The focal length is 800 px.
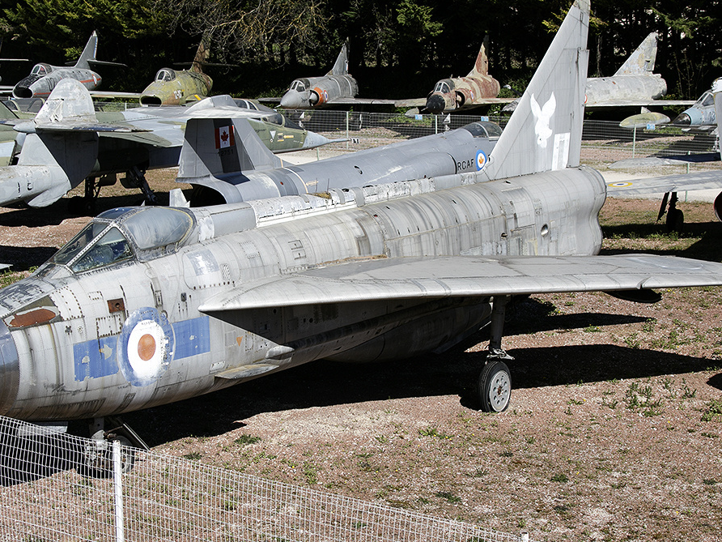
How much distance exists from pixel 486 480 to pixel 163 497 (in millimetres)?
3745

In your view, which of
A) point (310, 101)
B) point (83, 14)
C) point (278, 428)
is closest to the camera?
point (278, 428)

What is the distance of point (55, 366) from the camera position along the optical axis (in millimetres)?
8398

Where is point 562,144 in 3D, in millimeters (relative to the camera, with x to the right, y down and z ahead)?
(3713, -2321, 14848)

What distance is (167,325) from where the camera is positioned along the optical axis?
922cm

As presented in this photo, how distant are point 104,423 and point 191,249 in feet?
7.61

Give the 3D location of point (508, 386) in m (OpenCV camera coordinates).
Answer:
(2.13, 1.67, 11.58)

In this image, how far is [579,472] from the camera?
971 centimetres

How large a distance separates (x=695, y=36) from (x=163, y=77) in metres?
27.0

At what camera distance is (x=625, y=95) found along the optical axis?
3601 centimetres

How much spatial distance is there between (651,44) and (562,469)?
32103mm

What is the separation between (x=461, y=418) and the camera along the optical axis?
11271 millimetres

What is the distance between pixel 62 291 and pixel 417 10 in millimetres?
42189

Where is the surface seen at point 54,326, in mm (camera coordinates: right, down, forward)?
(-3231, 589, 8456)

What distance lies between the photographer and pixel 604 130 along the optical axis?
34575 millimetres

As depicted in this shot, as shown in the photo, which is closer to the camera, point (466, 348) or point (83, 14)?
point (466, 348)

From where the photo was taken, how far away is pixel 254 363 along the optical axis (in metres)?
10.0

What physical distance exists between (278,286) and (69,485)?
3308 mm

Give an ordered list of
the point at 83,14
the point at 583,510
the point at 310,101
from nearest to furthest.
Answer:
the point at 583,510 → the point at 310,101 → the point at 83,14

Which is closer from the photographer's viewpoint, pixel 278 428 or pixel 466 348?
pixel 278 428

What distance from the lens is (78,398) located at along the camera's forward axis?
864 centimetres

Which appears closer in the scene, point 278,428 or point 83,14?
point 278,428

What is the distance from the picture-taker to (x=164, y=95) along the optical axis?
124ft
